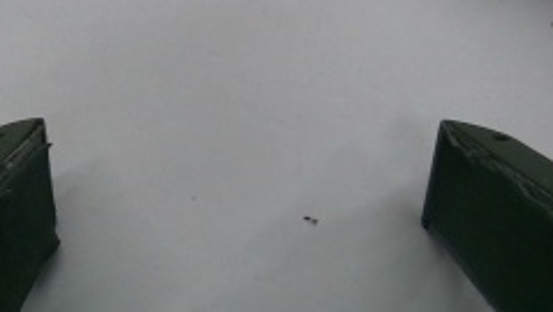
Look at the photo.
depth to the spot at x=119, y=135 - 10.7 cm
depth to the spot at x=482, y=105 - 12.5 cm
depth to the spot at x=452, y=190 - 8.5 cm
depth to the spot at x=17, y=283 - 7.0 cm
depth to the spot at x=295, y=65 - 12.3 cm
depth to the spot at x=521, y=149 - 8.0 cm
